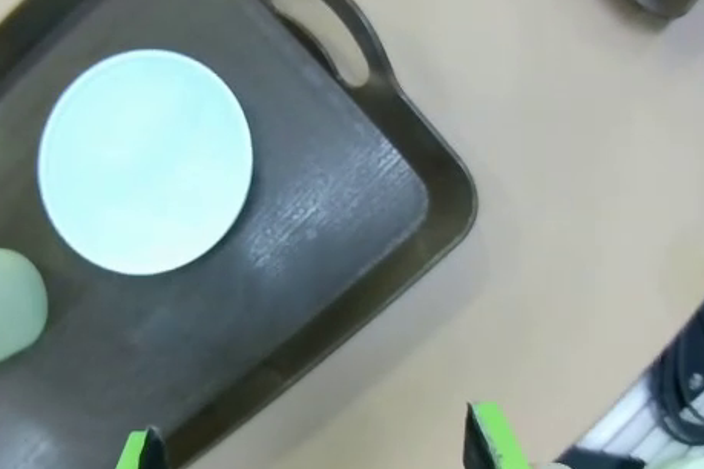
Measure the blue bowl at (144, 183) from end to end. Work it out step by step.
Physical size: about 11.7 cm
Opposite edges: (144, 49), (144, 275)
Size in pixels = 275 - 49 = 226 px
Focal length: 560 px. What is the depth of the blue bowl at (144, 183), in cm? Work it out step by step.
Distance = focal length * physical size / size in pixels = 560 * 11.7 / 226 = 29.0 cm
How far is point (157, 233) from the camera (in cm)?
27.5
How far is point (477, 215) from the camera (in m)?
0.318
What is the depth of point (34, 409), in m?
0.338
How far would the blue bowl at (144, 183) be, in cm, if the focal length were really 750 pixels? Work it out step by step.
Distance = focal length * physical size / size in pixels = 750 * 11.7 / 226 = 38.8 cm
